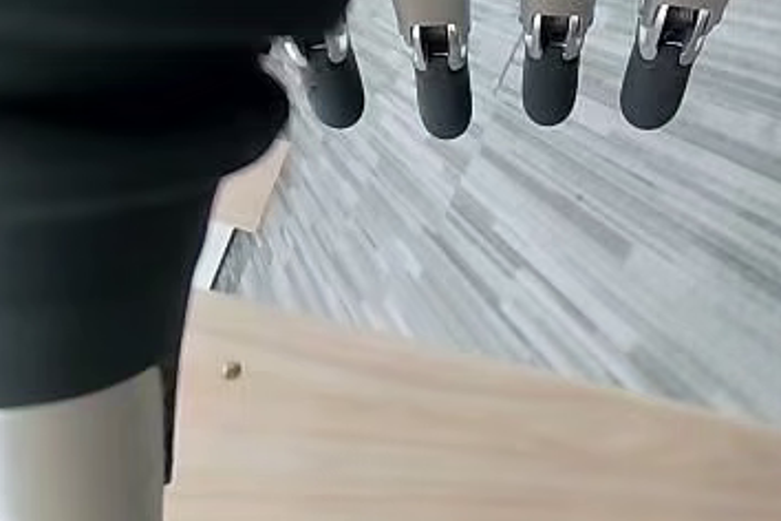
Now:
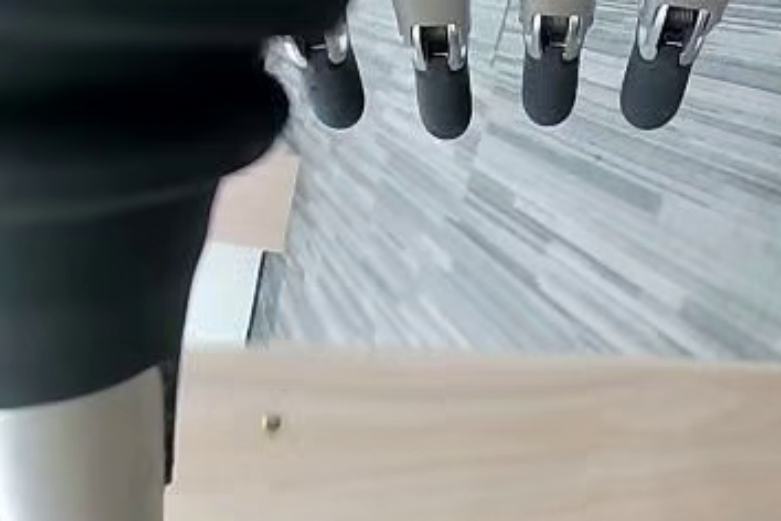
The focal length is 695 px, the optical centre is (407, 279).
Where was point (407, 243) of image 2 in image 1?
[381, 250]
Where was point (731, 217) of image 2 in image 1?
[690, 276]
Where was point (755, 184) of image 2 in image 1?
[717, 250]
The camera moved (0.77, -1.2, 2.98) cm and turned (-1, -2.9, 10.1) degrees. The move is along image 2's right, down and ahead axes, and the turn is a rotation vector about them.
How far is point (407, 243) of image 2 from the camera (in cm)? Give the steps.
Match in image 1: (381, 250)
Lens distortion: small
With the camera's turn undone = (381, 250) rotated by (1, 2.9, -10.1) degrees = (410, 240)
Disparity in x = 410 − 407 = 3 px, too small to triangulate
Estimated depth ≈ 169.8 cm
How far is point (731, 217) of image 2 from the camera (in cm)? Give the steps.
Match in image 1: (690, 276)
Lens distortion: small
With the camera's turn undone = (690, 276) rotated by (1, 2.9, -10.1) degrees = (726, 210)
Disparity in y = 210 − 217 = -7 px, too small to triangulate
Estimated depth ≈ 85.4 cm
